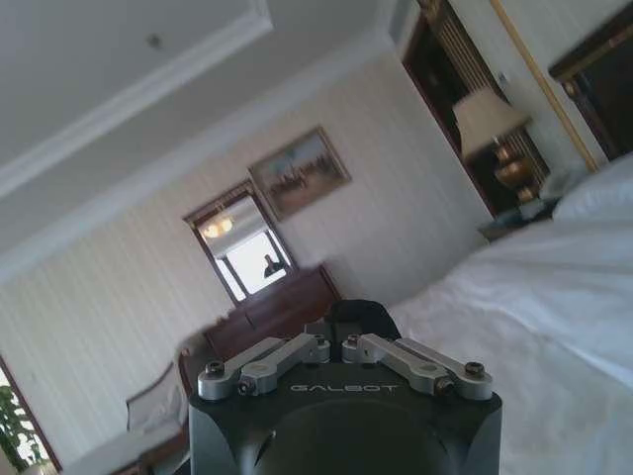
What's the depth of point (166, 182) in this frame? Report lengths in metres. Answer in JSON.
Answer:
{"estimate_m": 3.719}
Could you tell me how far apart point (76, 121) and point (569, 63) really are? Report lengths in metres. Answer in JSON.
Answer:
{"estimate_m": 2.934}
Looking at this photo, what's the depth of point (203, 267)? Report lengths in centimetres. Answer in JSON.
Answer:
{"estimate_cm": 370.5}
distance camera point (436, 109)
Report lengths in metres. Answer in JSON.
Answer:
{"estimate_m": 3.455}
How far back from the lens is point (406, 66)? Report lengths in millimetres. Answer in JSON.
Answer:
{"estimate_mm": 3488}
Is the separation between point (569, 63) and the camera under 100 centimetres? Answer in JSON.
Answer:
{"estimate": false}
